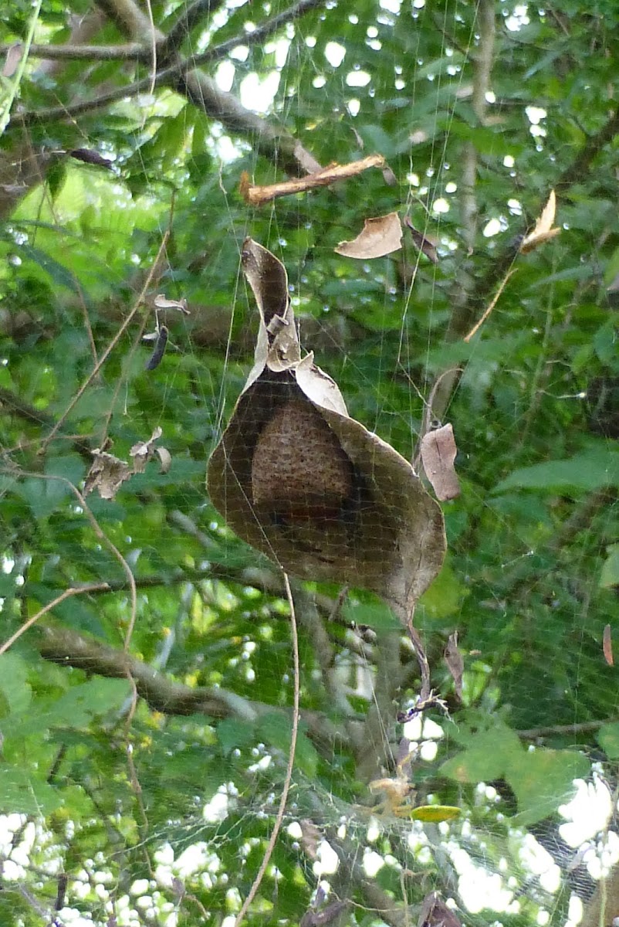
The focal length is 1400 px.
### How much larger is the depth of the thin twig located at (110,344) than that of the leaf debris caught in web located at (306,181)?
Approx. 94 mm

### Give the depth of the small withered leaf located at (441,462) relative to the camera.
Approx. 394 mm

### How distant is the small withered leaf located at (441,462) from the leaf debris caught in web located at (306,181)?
Approx. 91 mm

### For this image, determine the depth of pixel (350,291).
Approx. 496 mm

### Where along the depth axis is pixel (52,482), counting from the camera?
Approx. 475 mm

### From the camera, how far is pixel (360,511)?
Approx. 366 mm

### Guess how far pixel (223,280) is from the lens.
Approx. 499 mm

